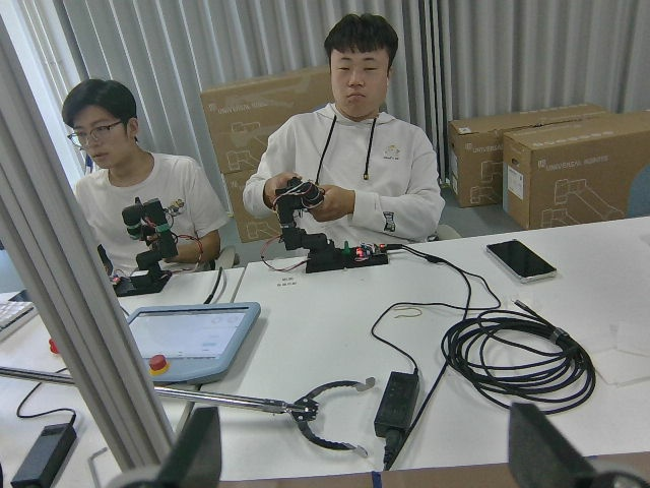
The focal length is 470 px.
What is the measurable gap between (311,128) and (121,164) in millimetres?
576

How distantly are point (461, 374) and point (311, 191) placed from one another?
0.571 meters

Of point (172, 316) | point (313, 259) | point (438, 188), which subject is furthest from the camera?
point (438, 188)

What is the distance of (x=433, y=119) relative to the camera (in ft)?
10.534

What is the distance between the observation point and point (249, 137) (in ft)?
9.312

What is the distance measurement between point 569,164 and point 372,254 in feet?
6.012

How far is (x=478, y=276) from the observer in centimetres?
99.8

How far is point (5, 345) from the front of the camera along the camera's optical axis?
102.3 centimetres

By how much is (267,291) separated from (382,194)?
49.8 cm

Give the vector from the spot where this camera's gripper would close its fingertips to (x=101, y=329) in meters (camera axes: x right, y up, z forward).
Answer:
(-0.216, -0.020, 0.267)

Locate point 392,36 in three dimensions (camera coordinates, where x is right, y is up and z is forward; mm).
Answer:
(186, 590, 1341)

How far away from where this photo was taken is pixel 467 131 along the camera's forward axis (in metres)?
2.891

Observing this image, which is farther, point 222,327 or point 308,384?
point 222,327

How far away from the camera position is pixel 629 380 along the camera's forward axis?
69.1 cm

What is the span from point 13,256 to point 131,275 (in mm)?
794

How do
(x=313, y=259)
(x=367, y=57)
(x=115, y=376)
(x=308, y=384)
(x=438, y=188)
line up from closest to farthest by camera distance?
(x=115, y=376) → (x=308, y=384) → (x=313, y=259) → (x=367, y=57) → (x=438, y=188)

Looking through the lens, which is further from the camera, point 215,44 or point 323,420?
point 215,44

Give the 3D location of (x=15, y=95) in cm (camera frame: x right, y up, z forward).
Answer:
(-23.1, 11.1, 34.9)

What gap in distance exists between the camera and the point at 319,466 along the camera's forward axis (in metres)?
0.645

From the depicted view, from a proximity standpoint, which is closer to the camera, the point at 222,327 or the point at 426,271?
the point at 222,327

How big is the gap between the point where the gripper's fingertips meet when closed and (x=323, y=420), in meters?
0.593

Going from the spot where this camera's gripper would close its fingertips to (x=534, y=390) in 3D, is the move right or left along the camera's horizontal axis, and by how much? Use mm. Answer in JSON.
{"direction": "right", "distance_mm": 295}

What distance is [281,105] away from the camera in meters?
2.778

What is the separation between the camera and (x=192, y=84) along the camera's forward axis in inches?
123.61

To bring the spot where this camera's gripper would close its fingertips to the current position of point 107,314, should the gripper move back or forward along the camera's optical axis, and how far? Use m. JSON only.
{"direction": "forward", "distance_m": 0.264}

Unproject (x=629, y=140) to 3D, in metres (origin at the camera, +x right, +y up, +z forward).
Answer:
(1.562, 0.534, 2.432)

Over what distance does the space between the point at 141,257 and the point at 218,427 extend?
1099 mm
